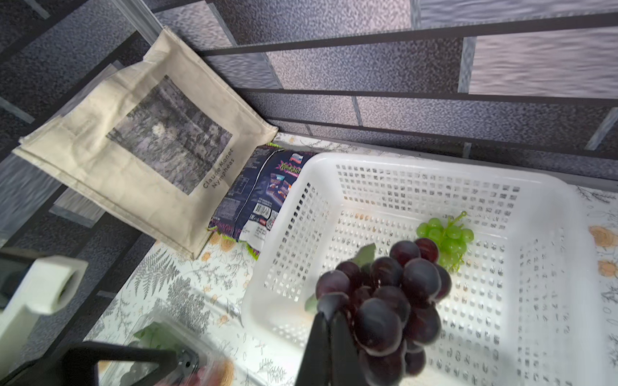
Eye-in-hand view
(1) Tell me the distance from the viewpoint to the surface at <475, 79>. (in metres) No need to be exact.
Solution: Approximately 0.33 metres
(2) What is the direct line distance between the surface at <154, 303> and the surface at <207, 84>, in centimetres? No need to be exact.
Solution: Approximately 45 centimetres
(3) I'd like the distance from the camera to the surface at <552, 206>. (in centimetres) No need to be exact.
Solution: Approximately 25 centimetres
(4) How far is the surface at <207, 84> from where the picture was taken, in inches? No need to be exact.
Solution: Approximately 23 inches
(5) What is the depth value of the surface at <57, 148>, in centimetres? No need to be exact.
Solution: Approximately 40 centimetres
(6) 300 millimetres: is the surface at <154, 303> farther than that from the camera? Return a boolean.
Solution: True
